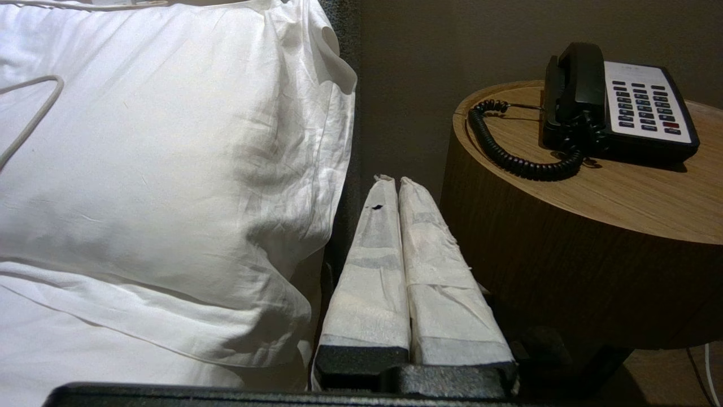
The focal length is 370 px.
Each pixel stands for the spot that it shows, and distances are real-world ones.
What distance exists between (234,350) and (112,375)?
76 millimetres

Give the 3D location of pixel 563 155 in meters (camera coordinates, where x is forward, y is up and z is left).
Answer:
(0.430, 0.061, -0.236)

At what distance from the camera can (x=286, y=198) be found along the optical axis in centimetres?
35.3

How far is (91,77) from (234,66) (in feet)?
0.453

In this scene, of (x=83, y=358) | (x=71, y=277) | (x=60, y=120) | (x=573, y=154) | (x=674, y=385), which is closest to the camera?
(x=83, y=358)

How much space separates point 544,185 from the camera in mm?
383

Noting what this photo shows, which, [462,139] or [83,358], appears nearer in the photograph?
[83,358]

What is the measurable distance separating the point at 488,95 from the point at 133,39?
478 mm

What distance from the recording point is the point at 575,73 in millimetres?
440

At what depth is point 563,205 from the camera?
0.348 m

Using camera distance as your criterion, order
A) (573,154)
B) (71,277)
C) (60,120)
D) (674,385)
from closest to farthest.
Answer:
1. (71,277)
2. (60,120)
3. (573,154)
4. (674,385)

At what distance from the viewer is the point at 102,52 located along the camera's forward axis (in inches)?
15.12

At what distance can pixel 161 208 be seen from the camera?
27.4 cm

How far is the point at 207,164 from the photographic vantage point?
11.62 inches

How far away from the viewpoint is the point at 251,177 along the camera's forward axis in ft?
1.031

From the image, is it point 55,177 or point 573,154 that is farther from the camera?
point 573,154

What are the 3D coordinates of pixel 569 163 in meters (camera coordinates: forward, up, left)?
(0.394, 0.048, -0.222)

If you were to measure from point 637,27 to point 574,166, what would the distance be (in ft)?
1.471

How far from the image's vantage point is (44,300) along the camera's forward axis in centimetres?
26.2

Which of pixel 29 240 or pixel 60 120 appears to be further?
pixel 60 120

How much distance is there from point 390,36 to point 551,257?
505 millimetres

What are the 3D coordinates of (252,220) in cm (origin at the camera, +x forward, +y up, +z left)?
(29.2, -1.0, 8.7)

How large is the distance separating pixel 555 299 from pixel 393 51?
0.526m
